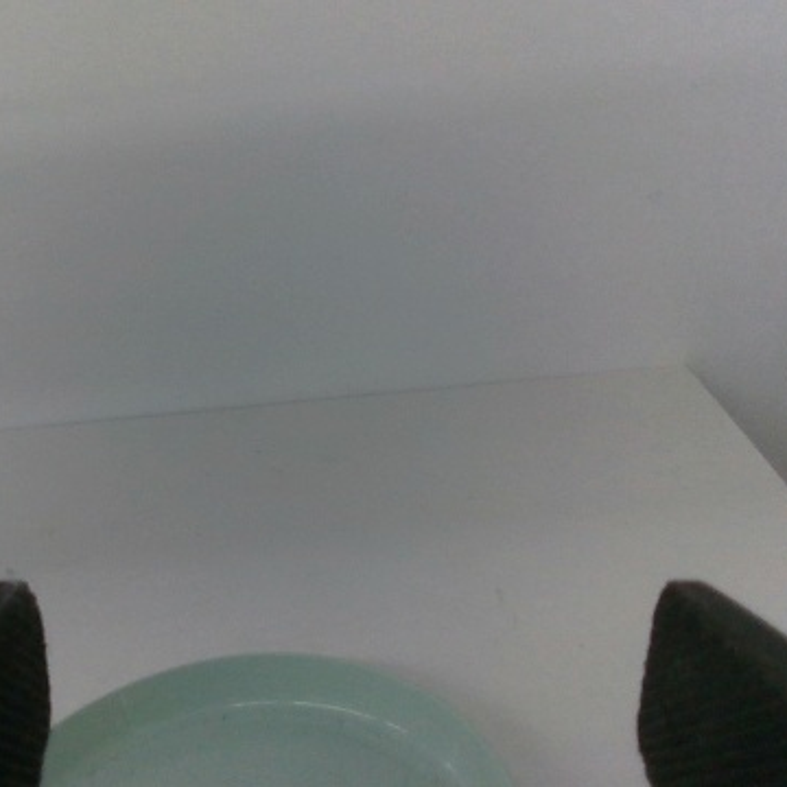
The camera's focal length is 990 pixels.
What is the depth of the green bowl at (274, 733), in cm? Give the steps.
True size ≈ 14.9 cm
Opposite edges: (66, 720), (464, 720)
Size in the image = 464 − 66 = 398 px
Distance = focal length × true size / size in the image = 990 × 14.9 / 398 = 37.1 cm
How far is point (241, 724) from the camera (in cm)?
38.2
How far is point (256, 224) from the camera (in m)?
0.614
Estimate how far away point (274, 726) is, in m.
0.379
